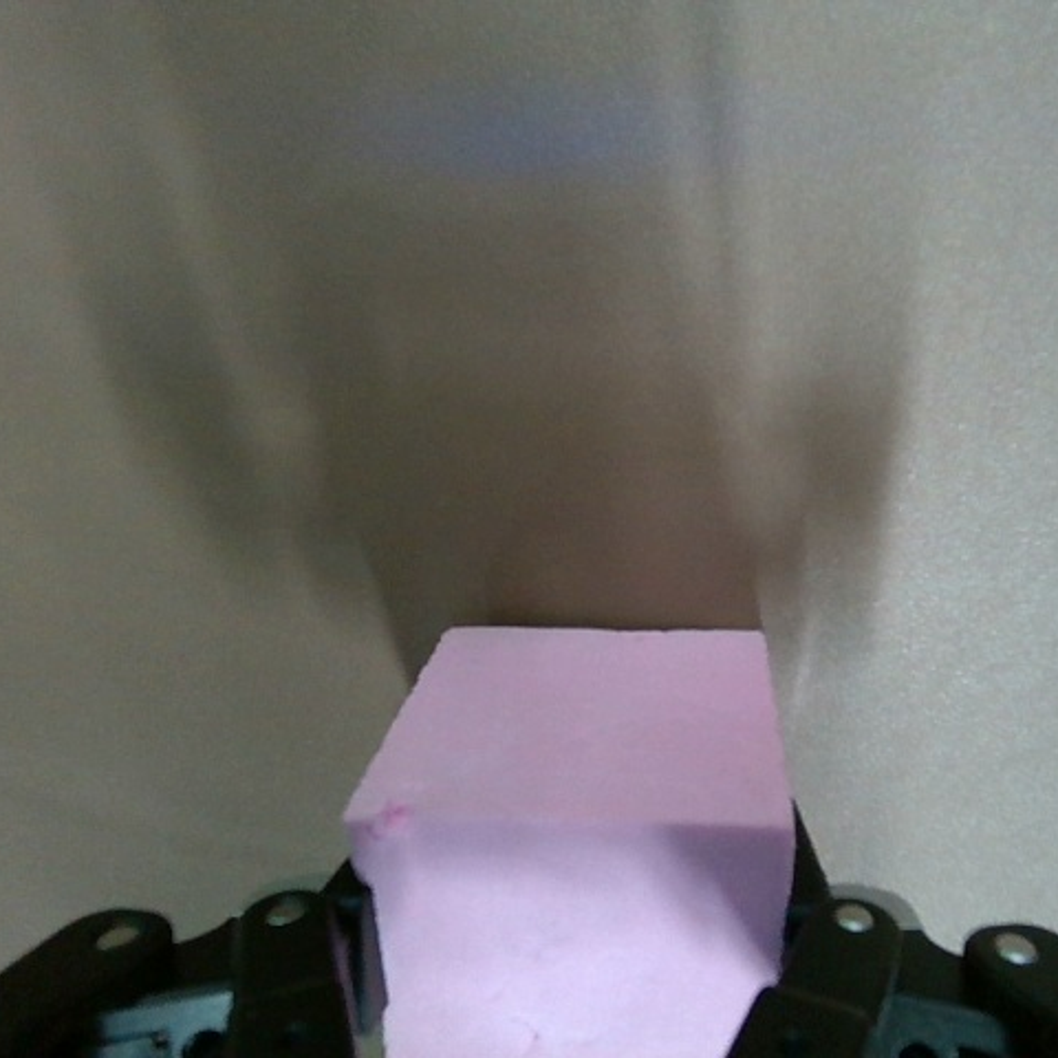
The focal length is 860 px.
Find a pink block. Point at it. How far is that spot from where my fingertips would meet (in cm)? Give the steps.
Where the fingertips would meet: pixel (596, 861), depth: about 16.4 cm
Pink block: pixel (567, 816), depth: about 11.6 cm
Ahead = object depth - fingertip depth = 11.6 - 16.4 = -4.8 cm
Right of the fingertips: about -0.1 cm
Down from the fingertips: about -2.4 cm
Distance = sqrt(ahead^2 + right^2 + down^2) = sqrt((-4.8)^2 + (-0.1)^2 + (-2.4)^2) = 5.4 cm
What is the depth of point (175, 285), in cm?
15.2
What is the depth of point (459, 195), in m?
0.140
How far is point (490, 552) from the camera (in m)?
0.166
